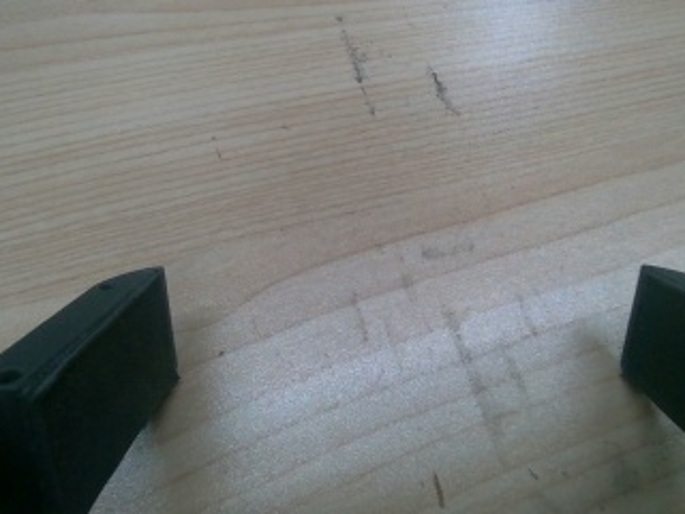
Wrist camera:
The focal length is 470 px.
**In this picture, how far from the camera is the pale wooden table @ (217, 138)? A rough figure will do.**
around 12 cm

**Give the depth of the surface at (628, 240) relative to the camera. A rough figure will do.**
around 11 cm

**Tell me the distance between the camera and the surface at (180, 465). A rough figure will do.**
around 9 cm

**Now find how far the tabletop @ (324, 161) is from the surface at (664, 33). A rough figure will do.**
around 11 cm

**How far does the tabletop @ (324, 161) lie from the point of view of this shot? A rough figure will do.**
around 12 cm

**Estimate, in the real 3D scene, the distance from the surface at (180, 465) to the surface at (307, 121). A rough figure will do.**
around 9 cm

